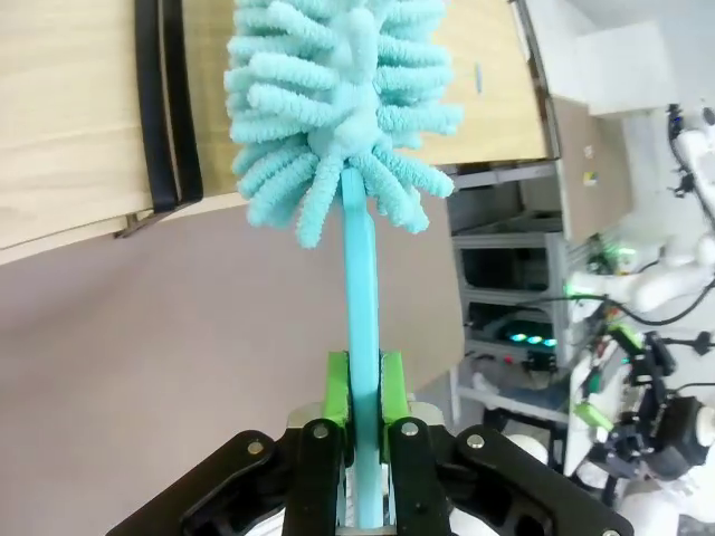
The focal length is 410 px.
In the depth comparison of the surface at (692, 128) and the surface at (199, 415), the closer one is the surface at (199, 415).
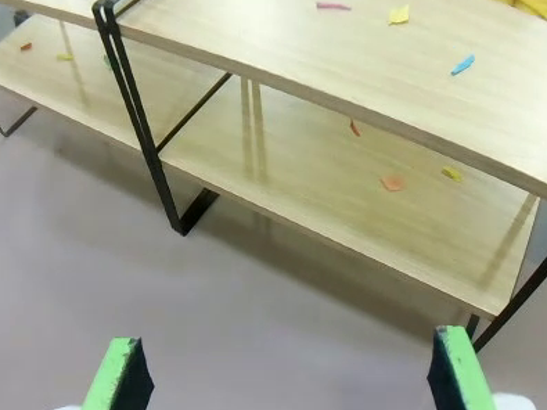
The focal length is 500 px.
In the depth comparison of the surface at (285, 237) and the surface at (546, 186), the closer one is the surface at (546, 186).
